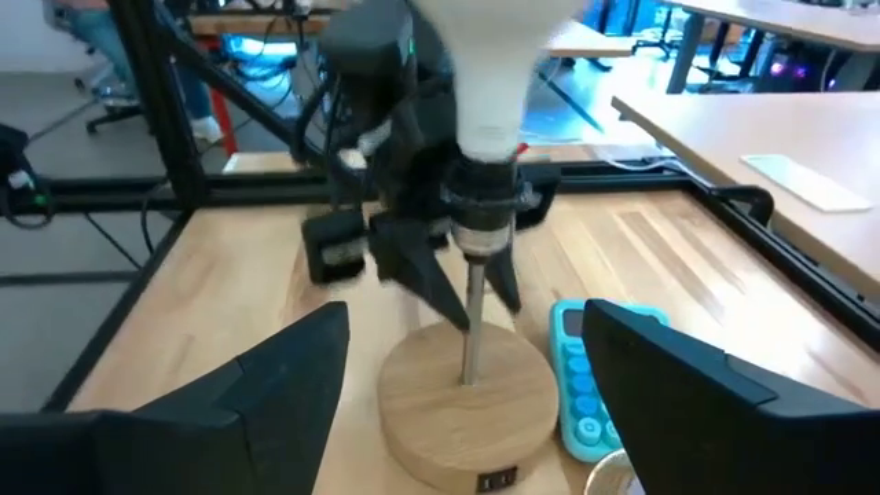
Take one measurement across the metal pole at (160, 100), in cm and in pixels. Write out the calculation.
True size ≈ 4.8 cm
Edge pixels: (141, 107), (179, 95)
Apparent size = √((179 − 141)² + (107 − 95)²) = 40 px
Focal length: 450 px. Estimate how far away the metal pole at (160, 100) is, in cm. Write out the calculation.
Depth = focal length × true size / apparent size = 450 × 4.8 / 40 = 54.0 cm
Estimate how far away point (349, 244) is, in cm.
29.2
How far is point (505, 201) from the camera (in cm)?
25.0
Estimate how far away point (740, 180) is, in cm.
72.6
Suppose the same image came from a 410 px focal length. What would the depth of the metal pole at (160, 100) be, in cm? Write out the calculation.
Depth = focal length × true size / apparent size = 410 × 4.8 / 40 = 49.2 cm
